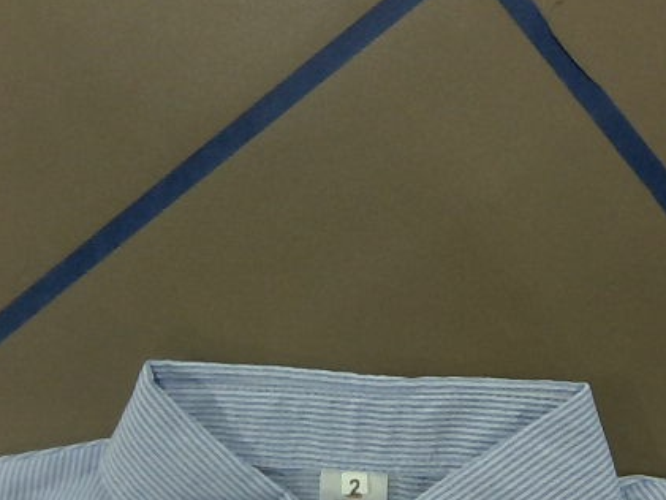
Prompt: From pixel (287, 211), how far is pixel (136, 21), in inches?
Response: 3.8 inches

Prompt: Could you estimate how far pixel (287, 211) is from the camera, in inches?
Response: 11.2 inches

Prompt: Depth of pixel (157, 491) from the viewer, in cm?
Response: 27.6 centimetres

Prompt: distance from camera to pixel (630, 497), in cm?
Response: 25.3 centimetres

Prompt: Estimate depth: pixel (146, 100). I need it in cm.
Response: 29.5 centimetres

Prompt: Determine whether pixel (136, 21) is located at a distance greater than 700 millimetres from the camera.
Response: no

